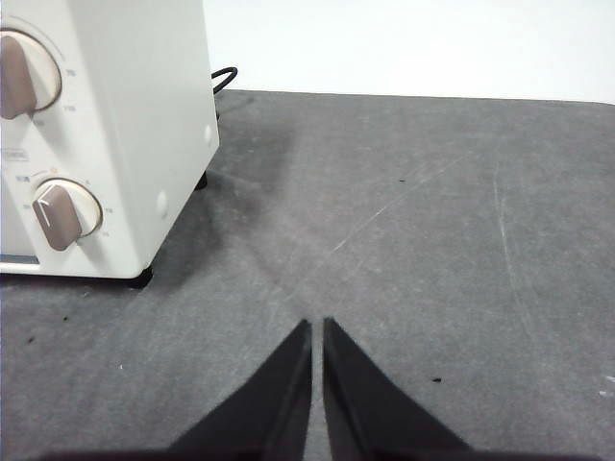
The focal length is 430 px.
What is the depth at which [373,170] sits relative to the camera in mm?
459

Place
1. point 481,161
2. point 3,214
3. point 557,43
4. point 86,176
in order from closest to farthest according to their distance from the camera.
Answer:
point 86,176 → point 3,214 → point 481,161 → point 557,43

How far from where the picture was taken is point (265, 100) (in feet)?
2.107

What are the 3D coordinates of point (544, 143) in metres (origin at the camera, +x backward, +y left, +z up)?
(-0.526, -0.277, 0.104)

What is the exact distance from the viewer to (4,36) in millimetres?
190

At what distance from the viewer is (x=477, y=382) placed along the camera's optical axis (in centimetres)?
24.4

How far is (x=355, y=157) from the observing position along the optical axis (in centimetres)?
48.4

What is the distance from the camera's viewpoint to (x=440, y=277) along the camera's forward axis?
318 millimetres

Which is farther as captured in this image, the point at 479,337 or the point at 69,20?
the point at 479,337

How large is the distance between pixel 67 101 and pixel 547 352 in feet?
0.970

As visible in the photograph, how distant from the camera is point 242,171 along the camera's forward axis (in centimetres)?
45.2

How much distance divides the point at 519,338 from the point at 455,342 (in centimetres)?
4.0

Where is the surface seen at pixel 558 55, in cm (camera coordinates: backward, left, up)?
(-61.2, -34.3, 24.5)

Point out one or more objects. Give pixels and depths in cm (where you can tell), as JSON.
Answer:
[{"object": "black power cord", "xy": [222, 78]}, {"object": "oven", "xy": [106, 135], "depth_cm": 22.0}]

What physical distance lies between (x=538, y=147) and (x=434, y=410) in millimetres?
399

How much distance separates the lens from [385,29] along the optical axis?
61.8 cm

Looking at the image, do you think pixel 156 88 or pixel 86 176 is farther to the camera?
pixel 156 88

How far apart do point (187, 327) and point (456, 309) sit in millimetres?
176
